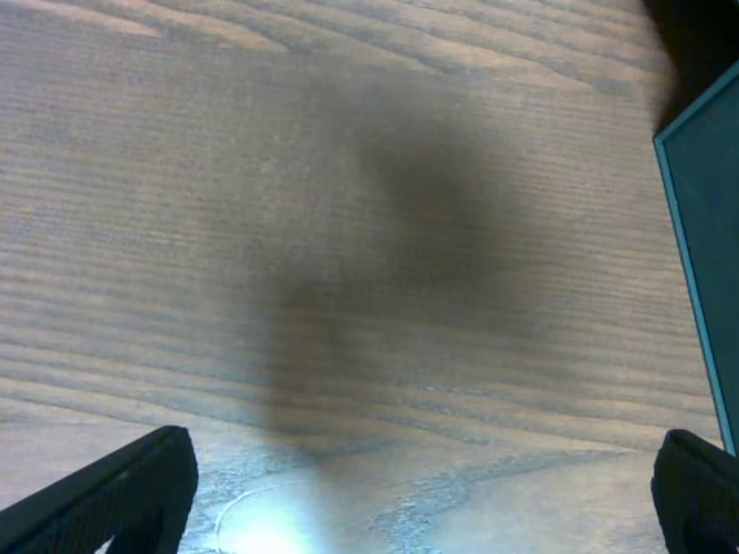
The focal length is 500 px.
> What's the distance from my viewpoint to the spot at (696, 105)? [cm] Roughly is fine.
21
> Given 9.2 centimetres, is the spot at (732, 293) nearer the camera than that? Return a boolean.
false
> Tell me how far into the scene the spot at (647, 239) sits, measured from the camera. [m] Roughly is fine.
0.23
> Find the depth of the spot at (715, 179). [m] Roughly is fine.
0.21
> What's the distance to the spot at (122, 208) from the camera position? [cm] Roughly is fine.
23
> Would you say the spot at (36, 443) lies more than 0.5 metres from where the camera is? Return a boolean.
false
